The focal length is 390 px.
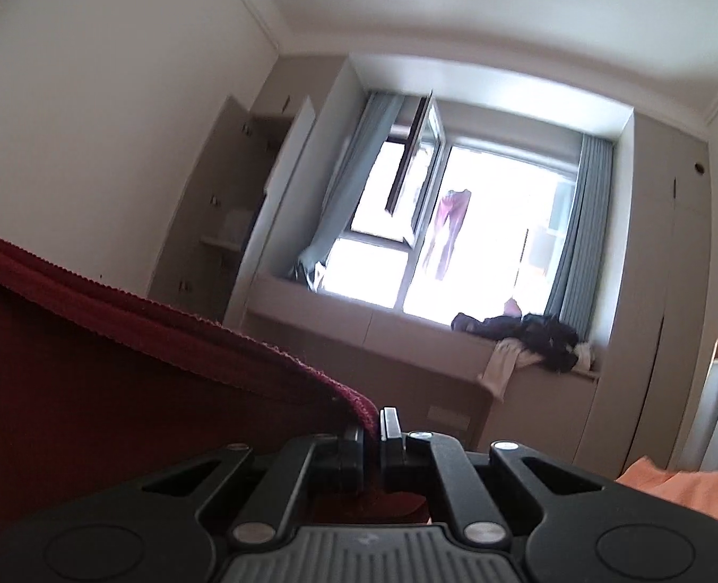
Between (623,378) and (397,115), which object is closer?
(623,378)

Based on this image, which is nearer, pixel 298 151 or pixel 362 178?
pixel 298 151

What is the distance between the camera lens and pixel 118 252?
6.106 feet

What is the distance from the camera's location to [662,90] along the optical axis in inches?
66.42

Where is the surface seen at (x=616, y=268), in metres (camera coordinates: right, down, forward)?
(1.346, -0.149, 1.746)

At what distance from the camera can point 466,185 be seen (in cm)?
282.4

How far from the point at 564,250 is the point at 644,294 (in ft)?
2.293

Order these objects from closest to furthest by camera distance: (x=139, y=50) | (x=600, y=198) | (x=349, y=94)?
(x=139, y=50)
(x=600, y=198)
(x=349, y=94)

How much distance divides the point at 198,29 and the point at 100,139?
34.85 inches

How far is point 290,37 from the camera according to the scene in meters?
2.498

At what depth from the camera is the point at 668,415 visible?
1.415 meters

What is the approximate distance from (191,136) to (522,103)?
213.3 cm

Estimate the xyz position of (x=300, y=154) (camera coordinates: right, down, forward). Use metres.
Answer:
(-0.358, -0.833, 2.269)

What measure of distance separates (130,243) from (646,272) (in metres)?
2.743

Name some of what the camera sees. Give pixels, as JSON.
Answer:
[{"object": "window seat", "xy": [366, 328]}]

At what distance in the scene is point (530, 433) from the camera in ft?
5.271

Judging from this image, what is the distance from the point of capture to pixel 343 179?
2.646 m

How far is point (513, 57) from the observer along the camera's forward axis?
2036mm
